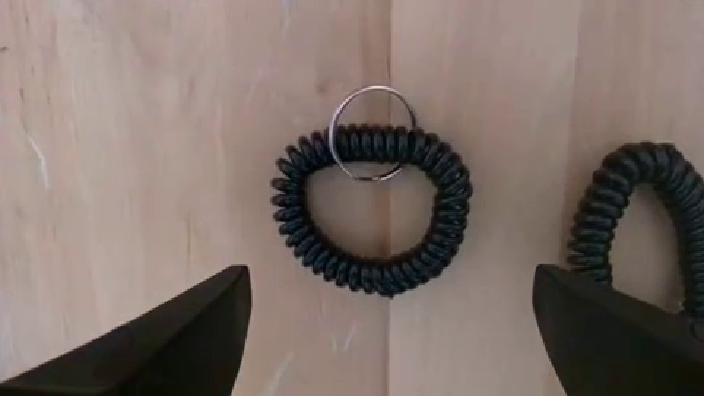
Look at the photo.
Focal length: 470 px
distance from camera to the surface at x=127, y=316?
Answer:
It's about 5.7 inches away.
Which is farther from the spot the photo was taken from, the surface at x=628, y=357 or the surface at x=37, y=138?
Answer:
The surface at x=37, y=138, by depth.
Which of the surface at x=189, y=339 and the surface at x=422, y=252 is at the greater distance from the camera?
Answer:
Farther: the surface at x=422, y=252
